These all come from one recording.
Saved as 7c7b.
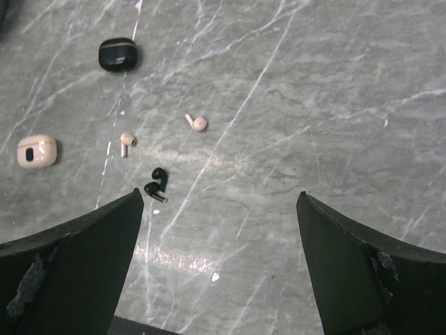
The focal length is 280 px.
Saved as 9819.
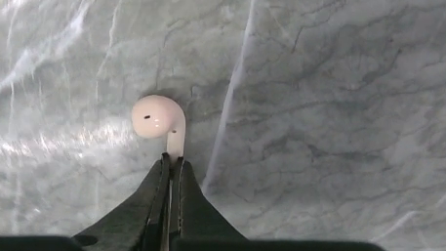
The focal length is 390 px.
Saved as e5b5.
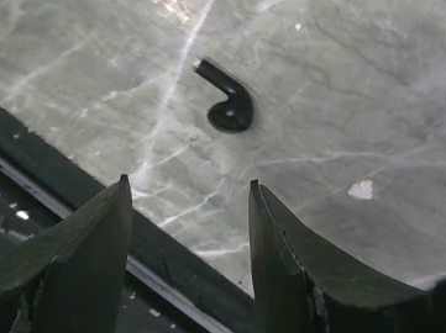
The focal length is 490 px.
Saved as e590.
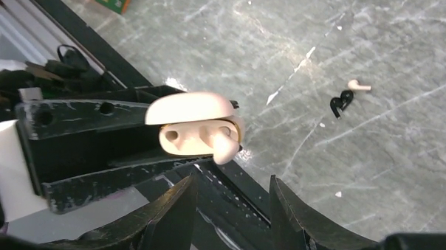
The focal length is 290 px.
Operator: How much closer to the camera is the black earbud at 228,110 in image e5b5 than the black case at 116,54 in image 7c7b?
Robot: 169 mm
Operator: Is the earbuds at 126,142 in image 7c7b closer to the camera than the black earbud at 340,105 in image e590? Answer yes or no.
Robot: Yes
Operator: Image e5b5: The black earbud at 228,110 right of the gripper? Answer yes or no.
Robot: Yes
